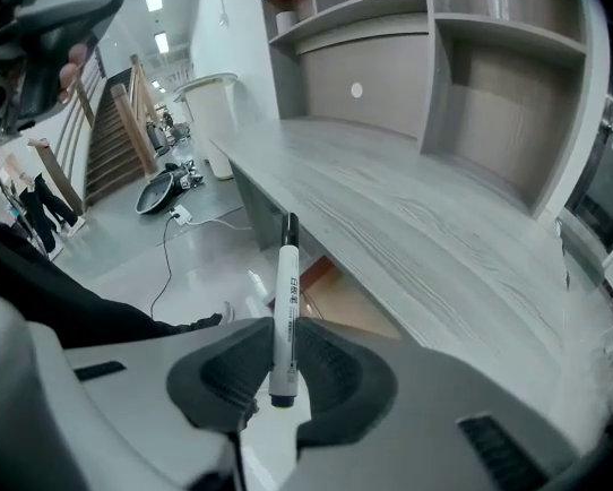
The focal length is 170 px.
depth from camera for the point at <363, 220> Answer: It's 16.5 cm away.
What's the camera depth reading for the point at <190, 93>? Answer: I'd estimate 71.0 cm.
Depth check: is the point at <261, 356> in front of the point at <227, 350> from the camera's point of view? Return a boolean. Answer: false
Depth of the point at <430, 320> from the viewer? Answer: 9.7 cm from the camera.
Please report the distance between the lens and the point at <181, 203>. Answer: Depth: 102.2 cm.
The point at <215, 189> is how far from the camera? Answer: Roughly 111.8 cm from the viewpoint.
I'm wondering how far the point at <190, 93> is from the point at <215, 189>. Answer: They're about 70.8 cm apart.
